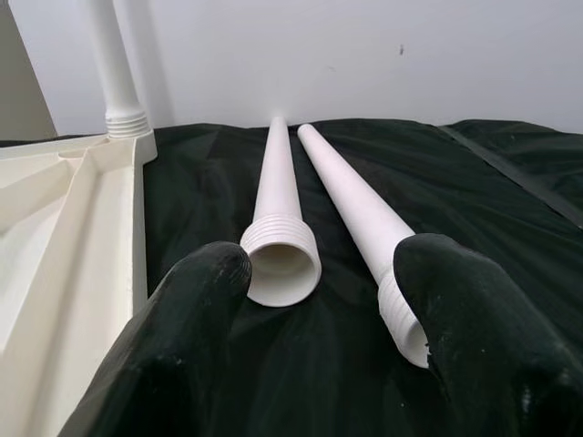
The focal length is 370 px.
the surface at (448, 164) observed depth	37.9 centimeters.
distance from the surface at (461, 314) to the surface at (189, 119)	49.6 centimeters.
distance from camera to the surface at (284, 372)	15.8 centimeters.
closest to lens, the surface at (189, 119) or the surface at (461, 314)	The surface at (461, 314).
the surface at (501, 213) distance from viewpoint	27.4 centimeters.
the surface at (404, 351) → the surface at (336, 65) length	40.8 centimeters.
